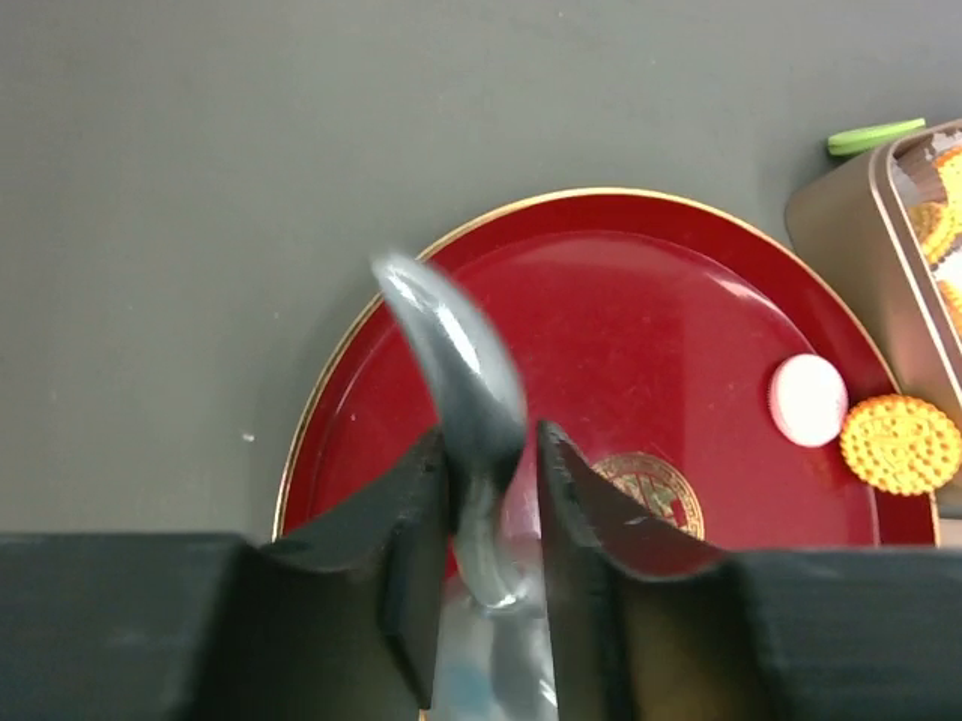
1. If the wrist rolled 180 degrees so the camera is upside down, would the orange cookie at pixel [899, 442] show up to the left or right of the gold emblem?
Left
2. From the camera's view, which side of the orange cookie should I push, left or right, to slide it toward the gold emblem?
Right
